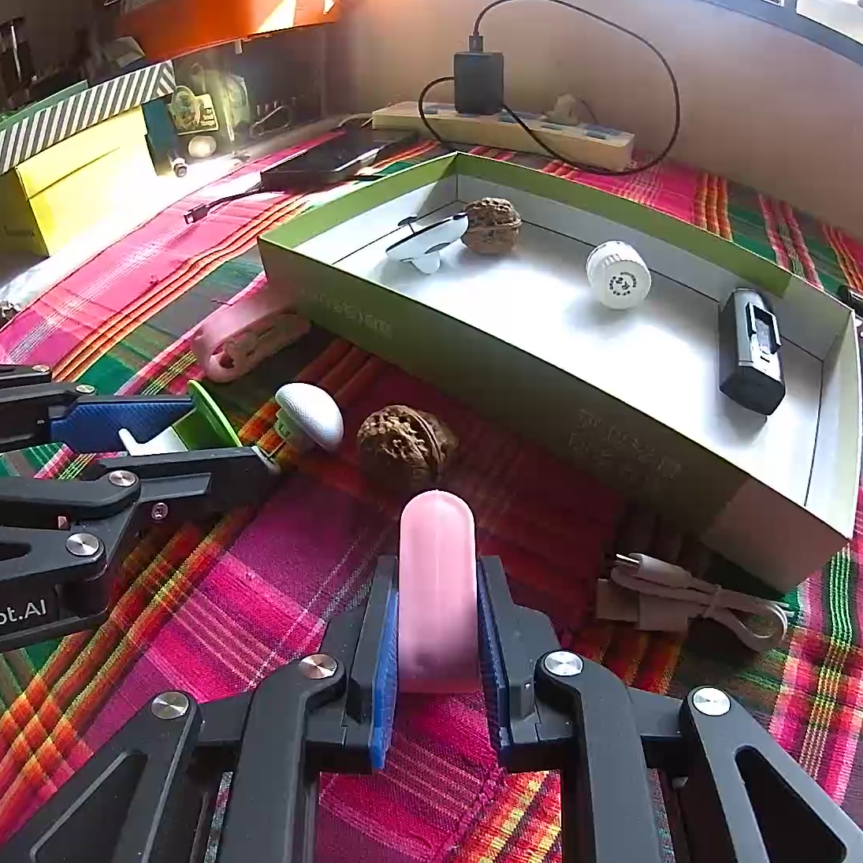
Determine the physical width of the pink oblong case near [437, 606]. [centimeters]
2cm

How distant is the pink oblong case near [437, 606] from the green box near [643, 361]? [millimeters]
135mm

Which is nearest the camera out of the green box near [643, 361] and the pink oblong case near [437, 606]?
the pink oblong case

